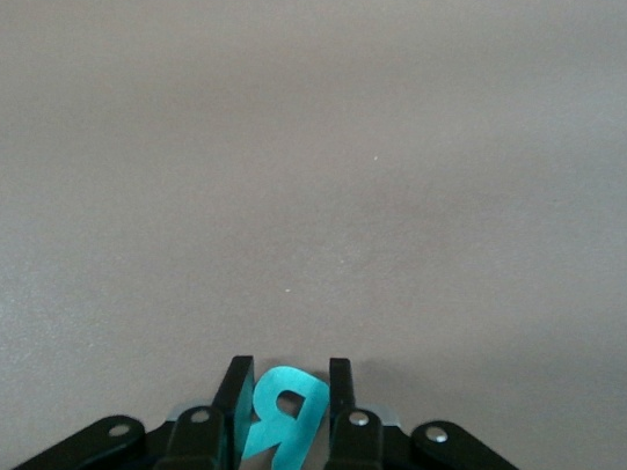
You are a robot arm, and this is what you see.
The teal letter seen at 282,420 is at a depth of 15.7 centimeters.
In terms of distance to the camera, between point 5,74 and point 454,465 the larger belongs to point 5,74.
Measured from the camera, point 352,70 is 20.6 centimeters away.
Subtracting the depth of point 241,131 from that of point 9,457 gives -4.0 centimeters.
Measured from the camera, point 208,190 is 18.4 centimeters away.
